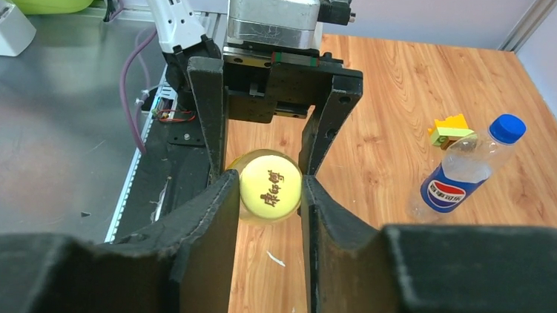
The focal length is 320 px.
To widen the gap between the blue cap near 507,128 and the yellow cap near 269,176 by moving only the blue cap near 507,128, should it be shoved right or left in the image?
right
Would moving the blue cap near 507,128 rightward in the camera view bring it horizontally closer to the yellow cap near 269,176?
no
